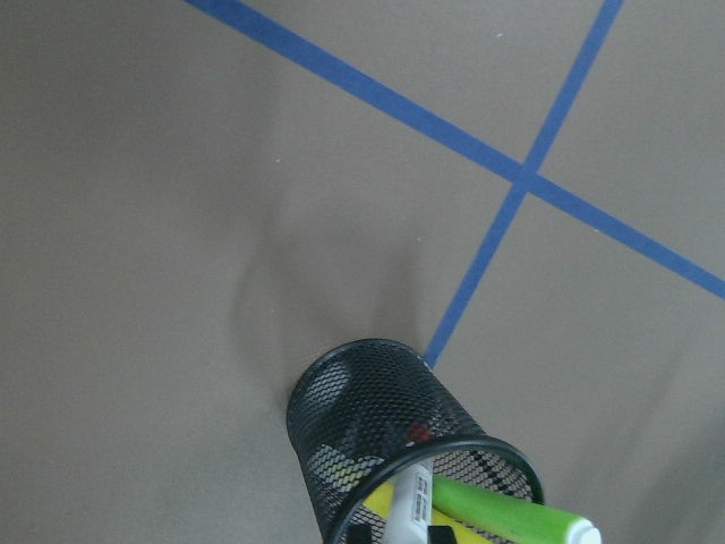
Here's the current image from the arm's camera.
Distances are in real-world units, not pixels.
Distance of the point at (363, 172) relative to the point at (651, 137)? 16.3cm
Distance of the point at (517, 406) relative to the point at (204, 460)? 17.9cm
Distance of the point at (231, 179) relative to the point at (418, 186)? 8.7cm
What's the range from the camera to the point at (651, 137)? 28.2cm
